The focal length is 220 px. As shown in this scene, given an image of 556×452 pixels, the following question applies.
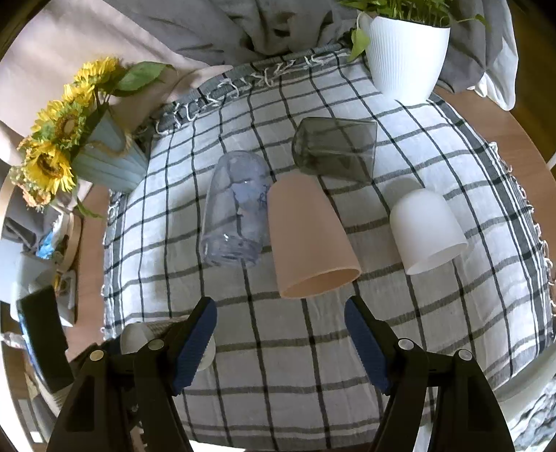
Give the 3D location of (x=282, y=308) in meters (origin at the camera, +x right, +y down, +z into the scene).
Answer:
(0.005, 0.086, 0.225)

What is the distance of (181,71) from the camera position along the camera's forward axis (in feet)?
1.24

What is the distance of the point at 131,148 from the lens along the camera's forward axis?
13.49 inches

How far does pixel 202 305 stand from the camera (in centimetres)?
9.7

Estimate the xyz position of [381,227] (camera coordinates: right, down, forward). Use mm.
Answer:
(114, 1, 227)

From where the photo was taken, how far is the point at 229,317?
0.24 m

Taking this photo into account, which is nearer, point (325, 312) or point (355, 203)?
point (325, 312)

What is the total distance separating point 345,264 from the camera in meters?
0.16

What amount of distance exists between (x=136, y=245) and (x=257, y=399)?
0.993 ft

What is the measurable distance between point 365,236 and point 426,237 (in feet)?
0.26

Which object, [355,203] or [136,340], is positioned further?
[355,203]

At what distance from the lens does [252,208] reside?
8.64 inches

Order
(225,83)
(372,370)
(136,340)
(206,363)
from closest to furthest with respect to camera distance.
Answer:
1. (372,370)
2. (136,340)
3. (206,363)
4. (225,83)

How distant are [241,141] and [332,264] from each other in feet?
0.86

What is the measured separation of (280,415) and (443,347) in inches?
7.39

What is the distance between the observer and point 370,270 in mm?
213

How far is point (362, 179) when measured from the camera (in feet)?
0.82
